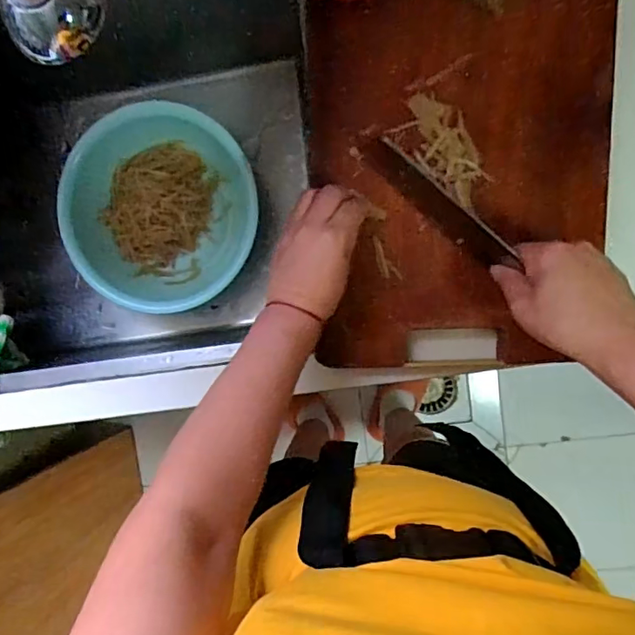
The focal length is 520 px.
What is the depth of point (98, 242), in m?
0.632
